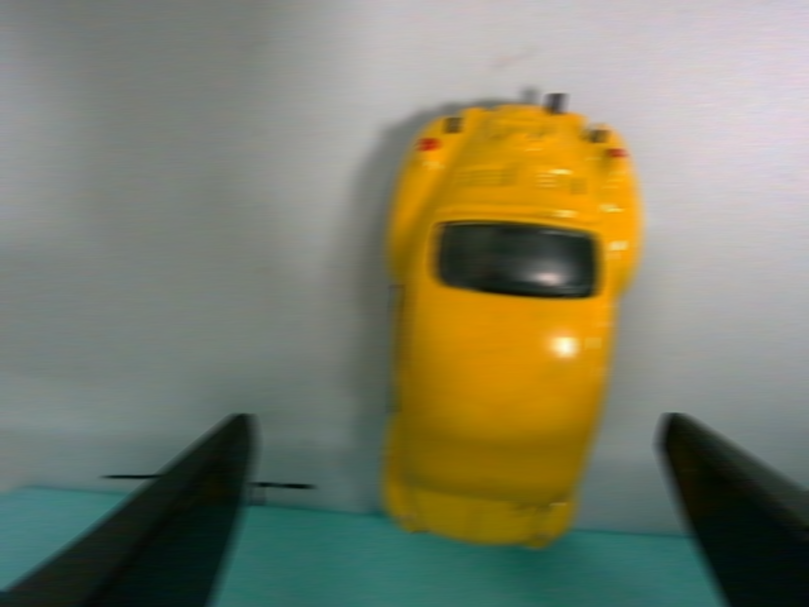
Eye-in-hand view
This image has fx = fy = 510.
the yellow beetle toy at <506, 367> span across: 3.6 centimetres.
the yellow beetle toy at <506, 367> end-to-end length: 8.3 centimetres.
